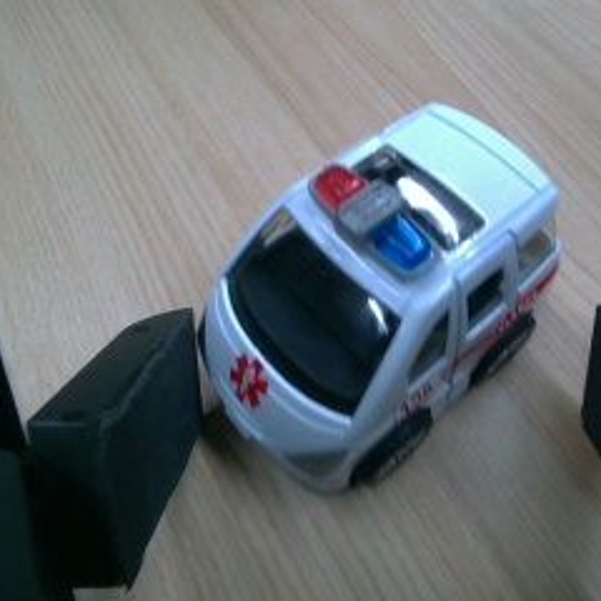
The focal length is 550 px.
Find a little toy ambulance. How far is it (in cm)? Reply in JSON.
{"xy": [386, 276], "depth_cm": 8.4}
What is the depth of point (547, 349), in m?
0.111
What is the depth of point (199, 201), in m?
0.132
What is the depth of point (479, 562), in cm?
9.1
